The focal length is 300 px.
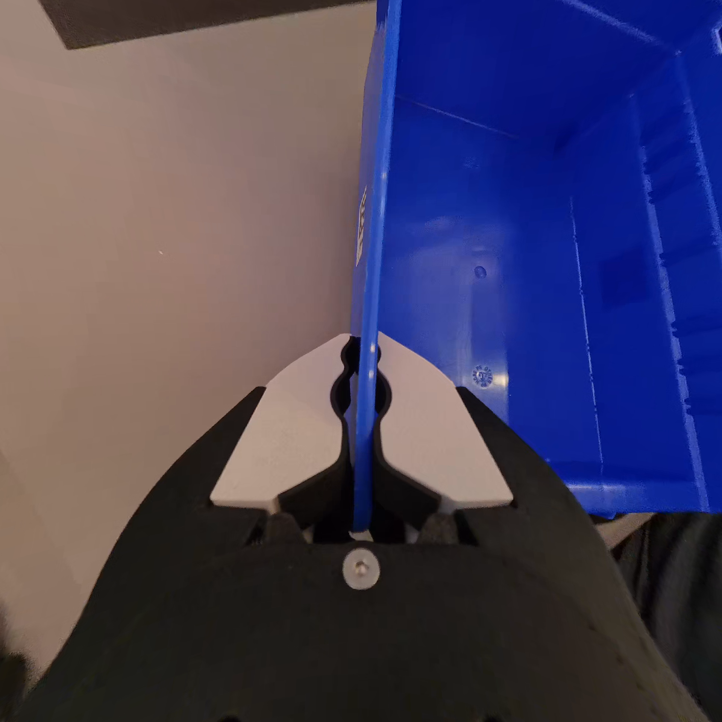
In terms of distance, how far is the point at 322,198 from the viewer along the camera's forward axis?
25.2 cm

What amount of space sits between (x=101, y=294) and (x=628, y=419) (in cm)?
36.6

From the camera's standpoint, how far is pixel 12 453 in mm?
198

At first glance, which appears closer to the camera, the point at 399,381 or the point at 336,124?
the point at 399,381

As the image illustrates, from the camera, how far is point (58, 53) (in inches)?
8.21

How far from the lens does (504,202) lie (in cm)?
22.7

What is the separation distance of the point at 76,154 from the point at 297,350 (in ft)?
0.662

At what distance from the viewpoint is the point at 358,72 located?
0.858 feet

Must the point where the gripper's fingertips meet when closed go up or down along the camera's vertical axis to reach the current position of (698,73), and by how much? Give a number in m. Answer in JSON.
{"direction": "up", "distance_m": 0.154}

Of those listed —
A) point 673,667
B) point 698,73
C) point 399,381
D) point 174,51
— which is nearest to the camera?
point 399,381

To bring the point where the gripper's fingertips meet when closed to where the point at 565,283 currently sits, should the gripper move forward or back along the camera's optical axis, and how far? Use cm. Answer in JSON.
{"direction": "forward", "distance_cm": 8.4}

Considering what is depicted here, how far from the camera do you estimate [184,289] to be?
8.87 inches

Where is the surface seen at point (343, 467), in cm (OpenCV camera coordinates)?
(-0.4, 2.5, 7.2)

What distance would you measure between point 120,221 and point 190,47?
14.4 centimetres

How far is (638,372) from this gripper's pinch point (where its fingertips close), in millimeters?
185

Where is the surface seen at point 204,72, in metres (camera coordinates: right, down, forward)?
(-0.120, -0.220, 0.231)

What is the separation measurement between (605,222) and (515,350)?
0.113 metres

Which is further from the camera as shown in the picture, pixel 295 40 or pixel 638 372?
pixel 295 40

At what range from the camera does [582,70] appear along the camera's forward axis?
0.197 m

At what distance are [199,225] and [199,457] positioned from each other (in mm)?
218

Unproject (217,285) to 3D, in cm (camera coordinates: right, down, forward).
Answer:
(-11.0, -5.8, 23.1)

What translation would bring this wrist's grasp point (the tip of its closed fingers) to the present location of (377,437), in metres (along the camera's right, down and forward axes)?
(0.003, 0.030, -0.066)

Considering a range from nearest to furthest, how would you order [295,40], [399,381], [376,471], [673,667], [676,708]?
[676,708] → [376,471] → [399,381] → [295,40] → [673,667]

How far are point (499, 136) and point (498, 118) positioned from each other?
12mm

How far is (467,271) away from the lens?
21.2 cm

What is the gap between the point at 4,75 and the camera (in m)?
0.201

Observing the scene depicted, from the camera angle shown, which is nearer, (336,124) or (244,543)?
(244,543)
